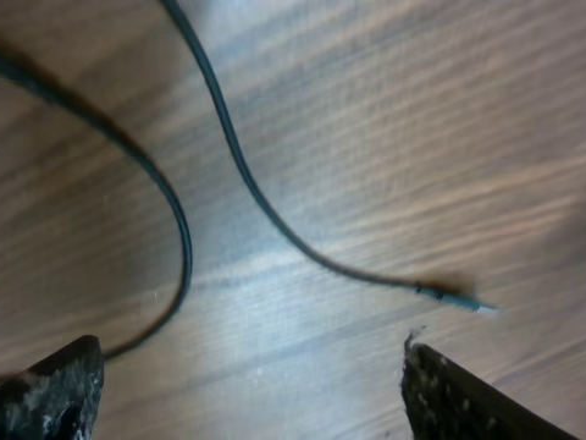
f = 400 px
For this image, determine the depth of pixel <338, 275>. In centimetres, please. approx. 23.0 cm
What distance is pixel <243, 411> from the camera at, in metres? approx. 0.260 m
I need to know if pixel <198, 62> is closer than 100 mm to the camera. no
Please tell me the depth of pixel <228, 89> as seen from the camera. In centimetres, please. approx. 16.8 cm
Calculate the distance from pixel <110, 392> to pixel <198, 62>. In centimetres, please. approx. 19.1 cm
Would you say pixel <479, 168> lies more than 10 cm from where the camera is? yes
